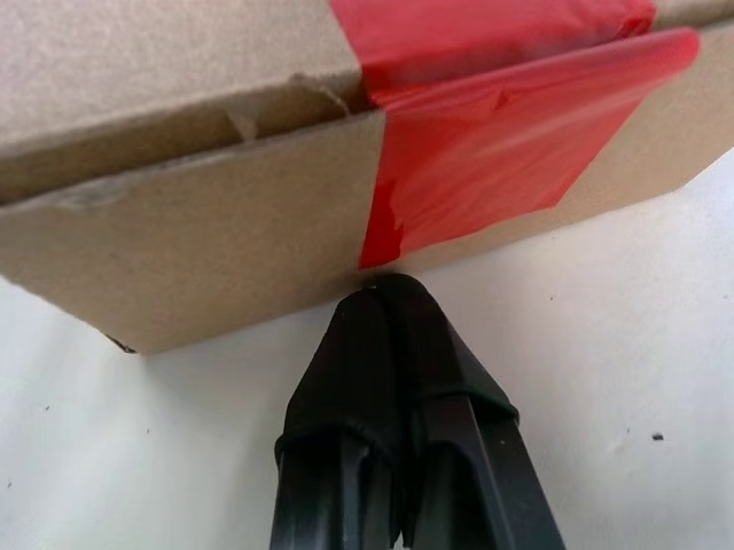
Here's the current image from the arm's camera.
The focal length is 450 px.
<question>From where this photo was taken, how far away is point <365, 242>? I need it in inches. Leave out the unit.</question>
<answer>2.8</answer>
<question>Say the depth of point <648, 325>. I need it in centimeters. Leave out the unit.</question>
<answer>9.6</answer>
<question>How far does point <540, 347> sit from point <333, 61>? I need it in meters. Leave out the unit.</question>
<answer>0.071</answer>
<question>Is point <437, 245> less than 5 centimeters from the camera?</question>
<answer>No</answer>
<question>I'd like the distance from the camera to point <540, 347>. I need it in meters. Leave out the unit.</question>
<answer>0.094</answer>
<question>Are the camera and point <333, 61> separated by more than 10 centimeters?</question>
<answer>No</answer>
